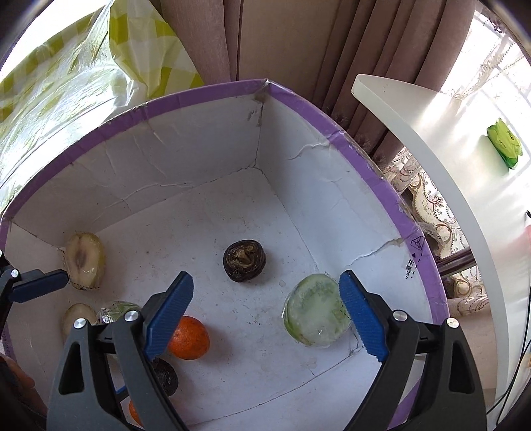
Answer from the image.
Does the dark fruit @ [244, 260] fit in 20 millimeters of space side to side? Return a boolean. False
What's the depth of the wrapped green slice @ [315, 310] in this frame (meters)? I'd say 0.147 meters.
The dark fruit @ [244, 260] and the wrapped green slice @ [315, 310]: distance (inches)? That's roughly 2.9 inches.
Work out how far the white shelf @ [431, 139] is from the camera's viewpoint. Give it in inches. Looks like 5.0 inches.
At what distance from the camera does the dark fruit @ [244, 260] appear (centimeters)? About 17.2 centimeters.
